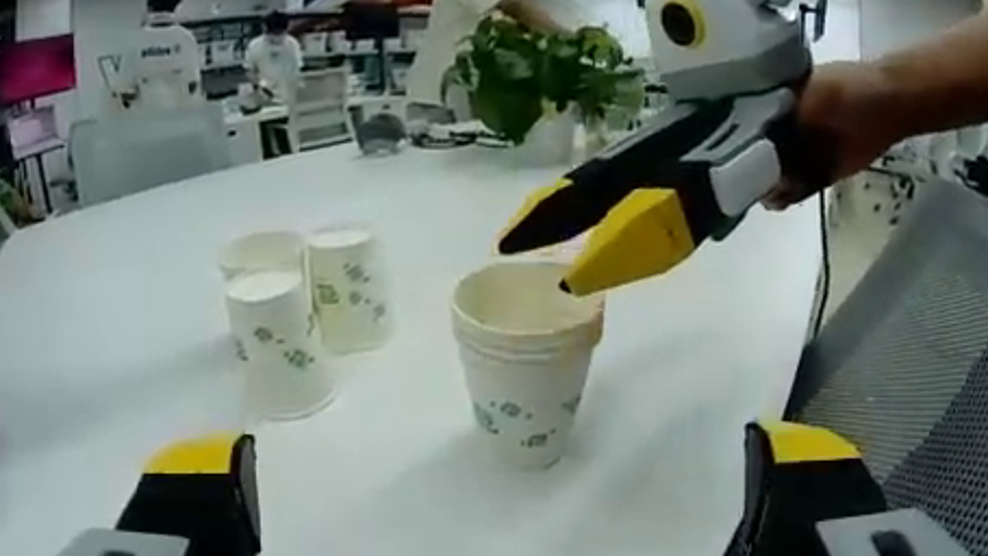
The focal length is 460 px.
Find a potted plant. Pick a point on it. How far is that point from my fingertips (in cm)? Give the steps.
Where the fingertips would meet: at (487, 396), depth ≈ 12.4 cm
Potted plant: at (533, 81), depth ≈ 81.6 cm
Ahead = object depth − fingertip depth = 81.6 − 12.4 = 69.2 cm
Right of the fingertips ≈ 7.0 cm
Down from the fingertips ≈ -30.3 cm
Total distance = √(ahead² + right² + down²) = √(69.2² + 7.0² + (-30.3)²) = 75.9 cm
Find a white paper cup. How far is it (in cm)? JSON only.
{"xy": [266, 302], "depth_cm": 24.0}
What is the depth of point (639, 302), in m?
0.40
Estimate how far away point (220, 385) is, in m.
0.28
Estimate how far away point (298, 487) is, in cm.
20.5
